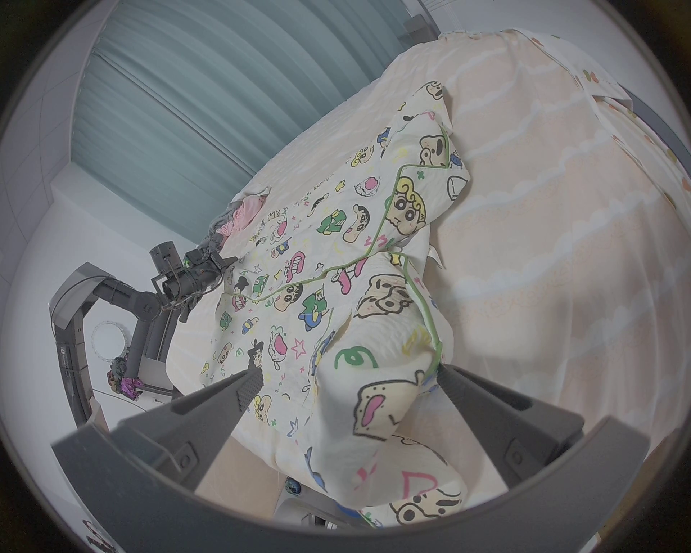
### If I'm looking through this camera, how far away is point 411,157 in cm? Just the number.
15.5

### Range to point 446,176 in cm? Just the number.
14.2

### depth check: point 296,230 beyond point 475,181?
yes

